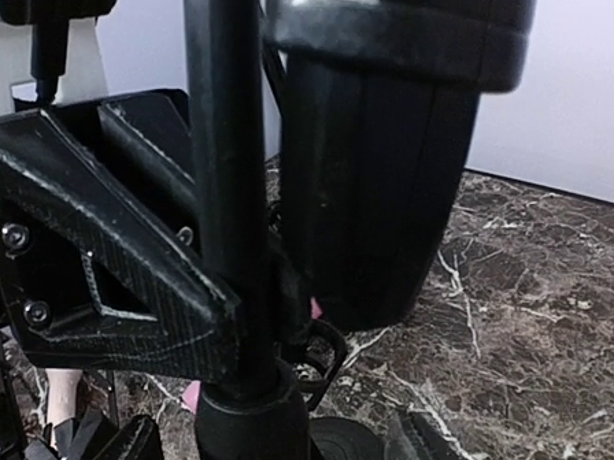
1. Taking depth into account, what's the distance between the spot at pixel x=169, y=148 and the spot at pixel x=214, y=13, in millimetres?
51 millimetres
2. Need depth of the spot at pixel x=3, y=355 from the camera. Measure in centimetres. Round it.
62 centimetres
